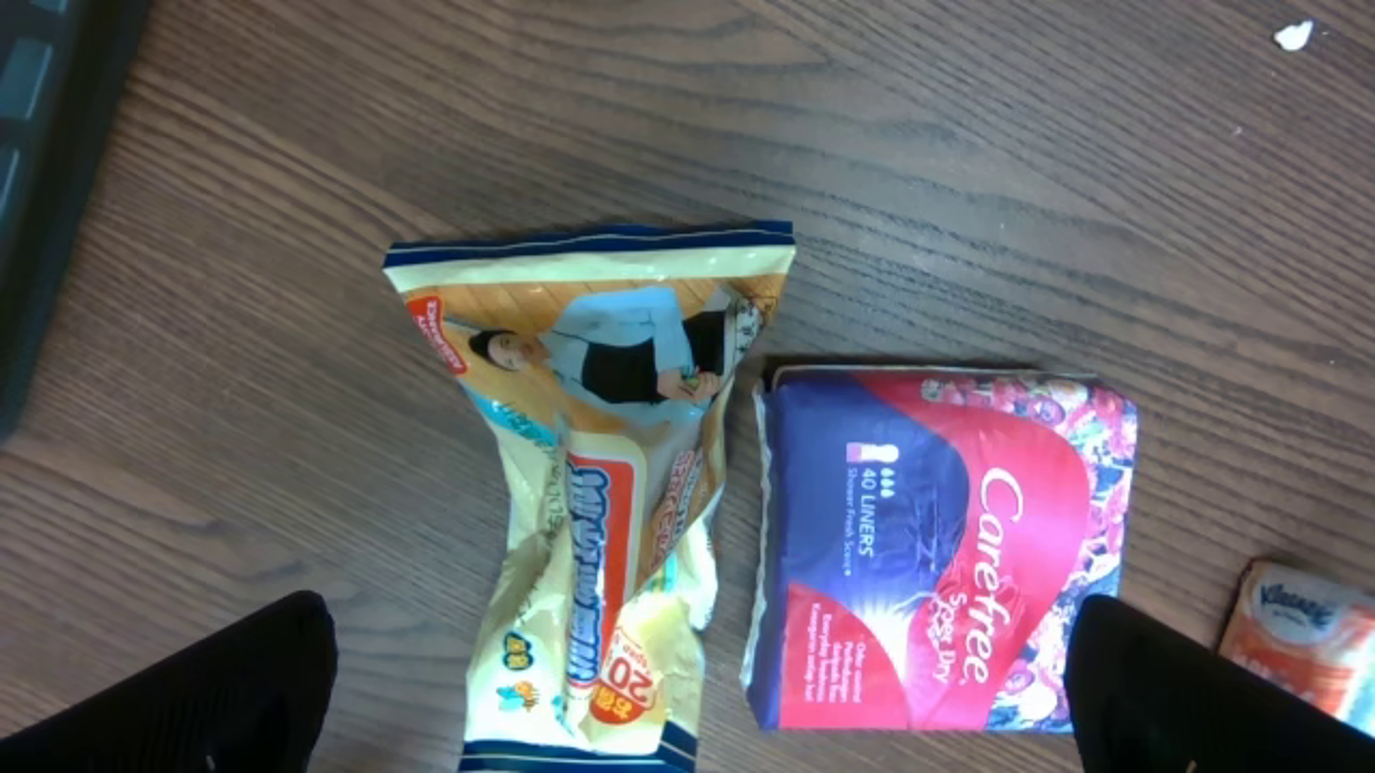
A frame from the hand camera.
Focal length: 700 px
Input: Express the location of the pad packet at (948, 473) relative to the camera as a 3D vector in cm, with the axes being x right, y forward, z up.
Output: (8.4, 22.7, -2.8)
